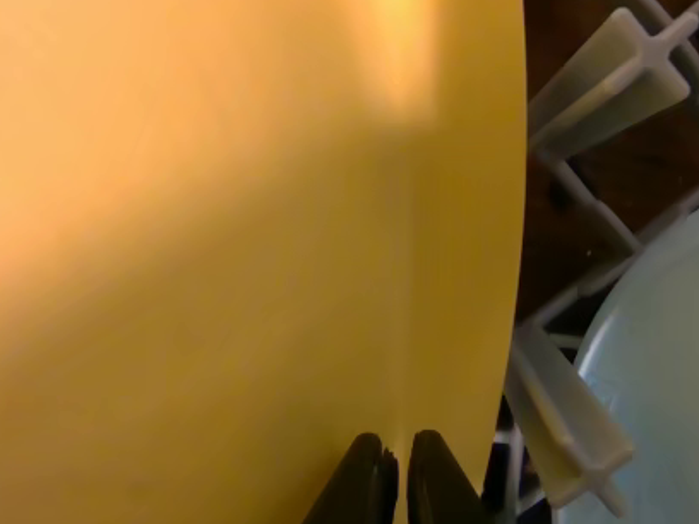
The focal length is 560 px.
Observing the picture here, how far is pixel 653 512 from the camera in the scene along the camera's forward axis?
87 mm

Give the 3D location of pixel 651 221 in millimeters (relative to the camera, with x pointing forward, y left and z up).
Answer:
(147, -83, 11)

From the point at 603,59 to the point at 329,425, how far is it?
85 millimetres

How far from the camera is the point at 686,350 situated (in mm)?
87

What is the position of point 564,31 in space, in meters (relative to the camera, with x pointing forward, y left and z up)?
(0.144, -0.057, 0.061)

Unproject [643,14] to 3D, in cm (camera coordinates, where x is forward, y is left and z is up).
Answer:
(13.2, -7.2, 6.1)

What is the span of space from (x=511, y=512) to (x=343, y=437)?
6.7 cm

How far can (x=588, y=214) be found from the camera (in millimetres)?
147

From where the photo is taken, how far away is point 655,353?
0.093m

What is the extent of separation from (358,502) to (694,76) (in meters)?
0.129

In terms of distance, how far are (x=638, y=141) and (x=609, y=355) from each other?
7.2cm

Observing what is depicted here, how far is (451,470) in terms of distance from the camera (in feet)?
0.253

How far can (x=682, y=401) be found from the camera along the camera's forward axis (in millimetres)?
86

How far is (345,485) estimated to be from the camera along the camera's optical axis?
2.98 inches

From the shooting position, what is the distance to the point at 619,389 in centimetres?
10.0

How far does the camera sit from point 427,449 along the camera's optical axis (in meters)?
0.084

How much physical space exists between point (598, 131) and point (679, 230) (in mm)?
23
